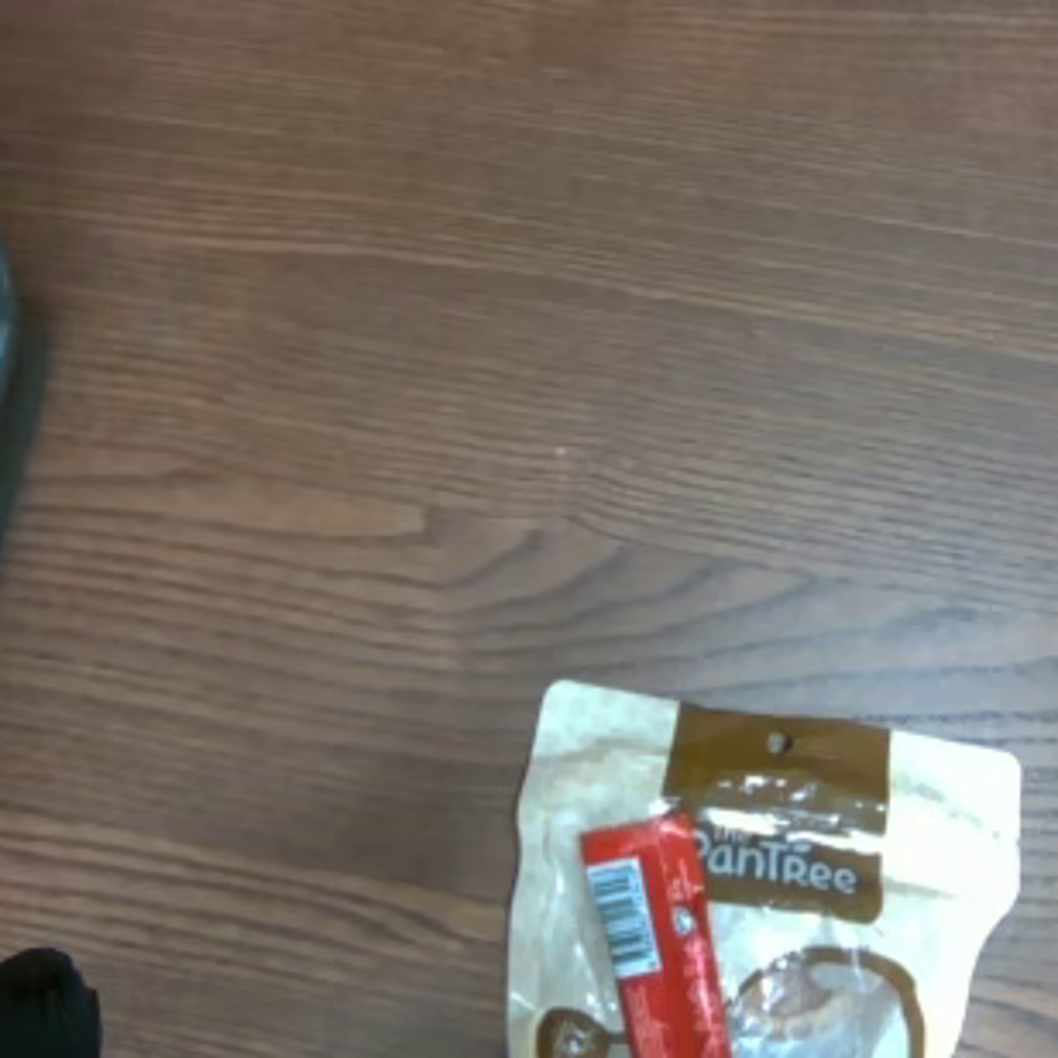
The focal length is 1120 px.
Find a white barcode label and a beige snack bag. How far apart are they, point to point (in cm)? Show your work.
White barcode label: at (613, 877), depth ~ 32.7 cm
Beige snack bag: at (857, 819), depth ~ 34.6 cm
Offset in the image plane ~ 7.6 cm
Depth offset = 34.6 - 32.7 = 1.9 cm
Straight-line distance = sqrt(offset in the image plane**2 + depth offset**2) = sqrt(7.6**2 + 1.9**2) = 7.8 cm
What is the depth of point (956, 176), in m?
0.40
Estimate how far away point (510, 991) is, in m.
0.35
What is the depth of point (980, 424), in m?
0.39
